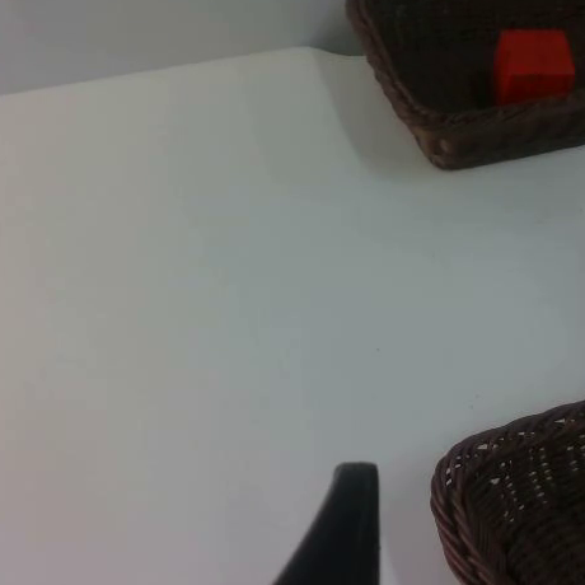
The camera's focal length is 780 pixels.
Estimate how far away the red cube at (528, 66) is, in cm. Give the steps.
Real size ≈ 6.0 cm
Edges: (494, 66), (574, 66)
Apparent size = 574 - 494 = 80 px
Depth = focal length * real size / apparent size = 780 * 6.0 / 80 = 58.5 cm
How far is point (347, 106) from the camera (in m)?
0.656
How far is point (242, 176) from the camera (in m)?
0.606
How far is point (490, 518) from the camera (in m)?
0.412
